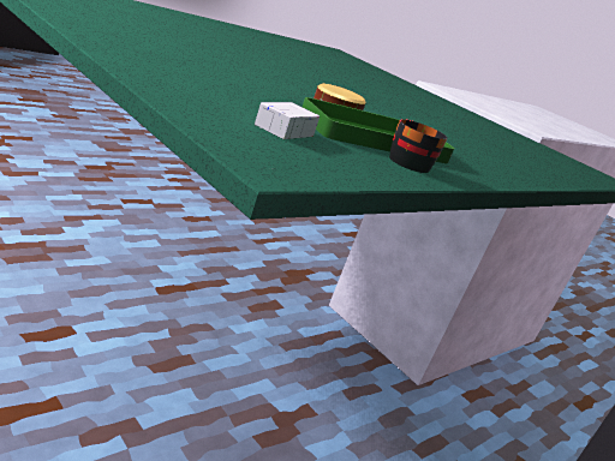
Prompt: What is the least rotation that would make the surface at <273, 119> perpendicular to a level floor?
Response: approximately 0 degrees

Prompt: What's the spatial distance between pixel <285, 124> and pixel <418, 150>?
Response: approximately 18.6 centimeters

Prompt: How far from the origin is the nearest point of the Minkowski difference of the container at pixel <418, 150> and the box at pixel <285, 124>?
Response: approximately 11.0 centimeters

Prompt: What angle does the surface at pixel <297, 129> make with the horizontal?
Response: approximately 90 degrees

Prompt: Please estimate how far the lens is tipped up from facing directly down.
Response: approximately 67 degrees

